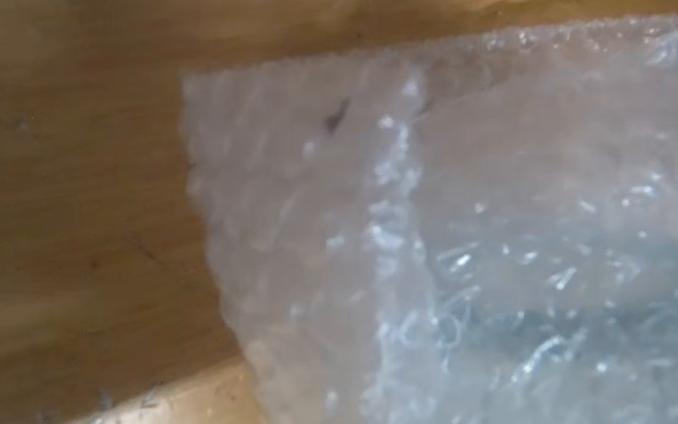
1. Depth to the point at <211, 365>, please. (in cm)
Roughly 11.4 centimetres from the viewpoint.
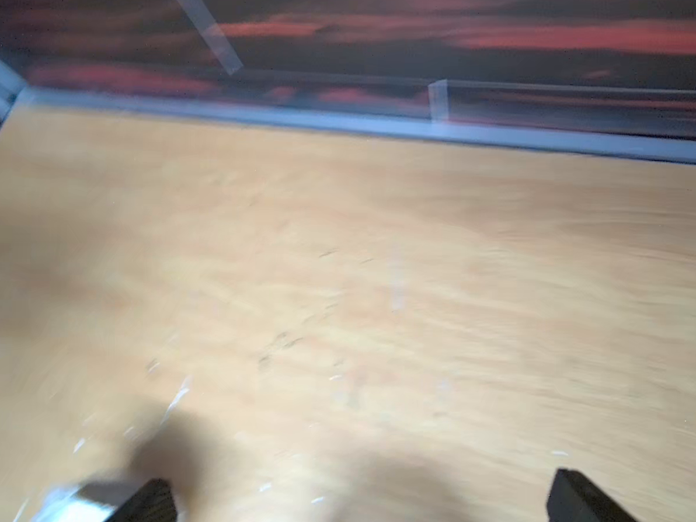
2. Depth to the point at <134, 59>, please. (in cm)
Roughly 51.2 centimetres from the viewpoint.
